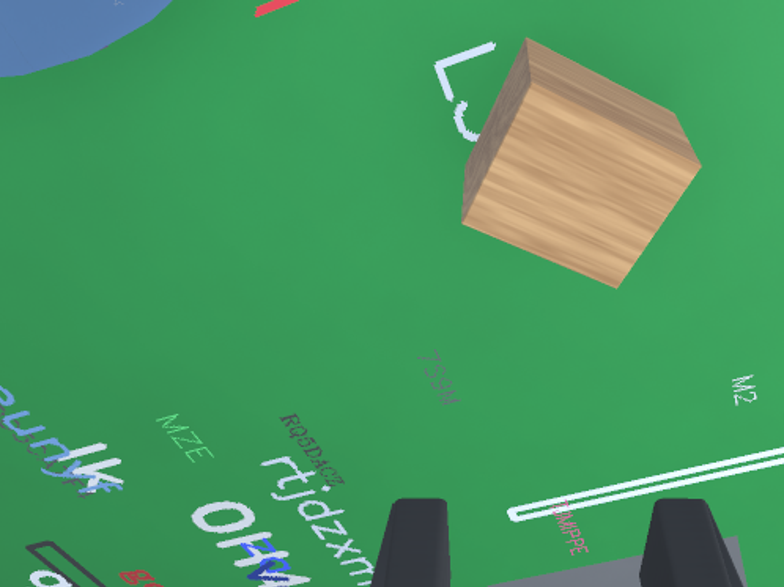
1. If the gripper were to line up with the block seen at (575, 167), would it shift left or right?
Right.
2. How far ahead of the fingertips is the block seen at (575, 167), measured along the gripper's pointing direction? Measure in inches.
3.9 inches.
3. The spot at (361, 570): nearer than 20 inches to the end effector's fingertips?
Yep.
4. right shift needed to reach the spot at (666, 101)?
Yep.
